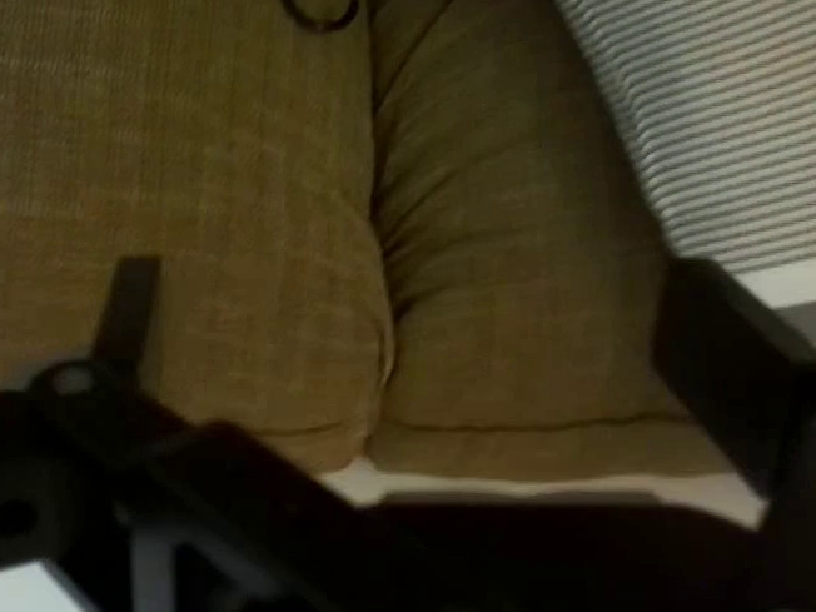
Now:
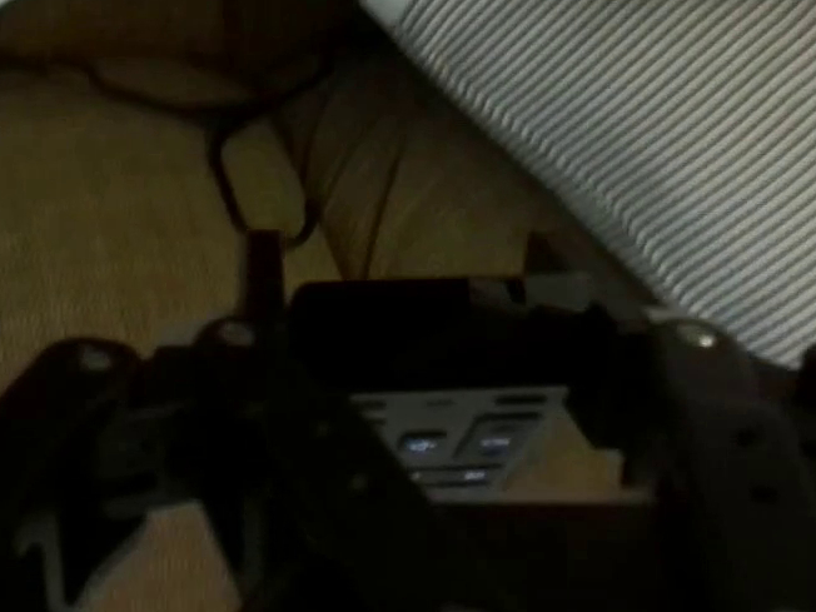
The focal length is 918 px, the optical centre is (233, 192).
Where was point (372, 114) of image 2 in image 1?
out of view
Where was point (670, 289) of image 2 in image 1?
[648, 179]
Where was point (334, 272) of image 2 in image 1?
[365, 74]
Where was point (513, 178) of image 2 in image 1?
[557, 41]
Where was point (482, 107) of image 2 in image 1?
out of view
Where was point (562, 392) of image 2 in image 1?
on the gripper
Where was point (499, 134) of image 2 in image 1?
out of view
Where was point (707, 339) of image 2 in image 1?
on the gripper
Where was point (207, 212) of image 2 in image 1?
out of view
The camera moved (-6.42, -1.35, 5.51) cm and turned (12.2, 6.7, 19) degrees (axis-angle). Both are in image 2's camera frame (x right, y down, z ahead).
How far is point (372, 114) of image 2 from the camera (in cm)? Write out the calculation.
Match in image 1: out of view, so can't triangulate
Depth by eye ≈ 69.1 cm
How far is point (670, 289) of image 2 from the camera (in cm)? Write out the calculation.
Match in image 1: (648, 179)
Lens distortion: small
With the camera's turn undone = (648, 179) rotated by (-12.2, -6.7, -19) degrees = (534, 256)
Parallax in x = 534 - 670 = -136 px
Pixels from centre = 534 - 233 = 301 px
Depth = (focal length * move right - pixels from centre * move ahead) / parallax = (918 * (-6.42) - 301 * 5.51) / (-136) = (-5893.56 - 1658.51) / (-136) = -7552.07 / (-136) = 55.5 cm
